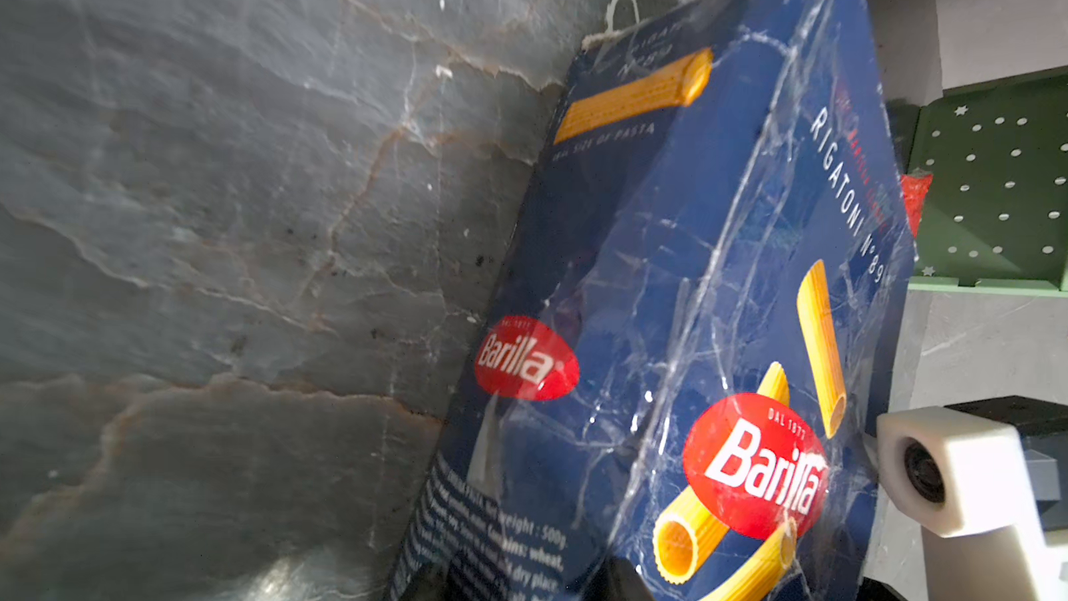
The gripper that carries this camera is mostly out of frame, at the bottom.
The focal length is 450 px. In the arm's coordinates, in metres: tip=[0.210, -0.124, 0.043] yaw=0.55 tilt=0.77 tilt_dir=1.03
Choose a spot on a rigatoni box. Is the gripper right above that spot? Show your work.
Rigatoni box: at (716, 305)
Going straight down, the gripper lands at: (521, 596)
Offset right in the image ≈ 0.034 m
Offset up in the image ≈ 0.057 m
Image right, in the arm's axes = (cos(yaw), sin(yaw)) = (cos(0.55), sin(0.55)) = (0.853, 0.523)
Image up, in the arm's axes = (-sin(yaw), cos(yaw)) = (-0.523, 0.853)
Move = offset right · image right + offset up · image up = 0.034 · (0.853, 0.523) + 0.057 · (-0.523, 0.853) = (-0.001, 0.066) m
New position = tip + move = (0.210, -0.124) + (-0.001, 0.066) = (0.209, -0.058) m
Length of the move = √((-0.001)² + 0.066²) = 0.066 m
Lined up (within 0.02 m)? 0.066 ≥ 0.02, so no
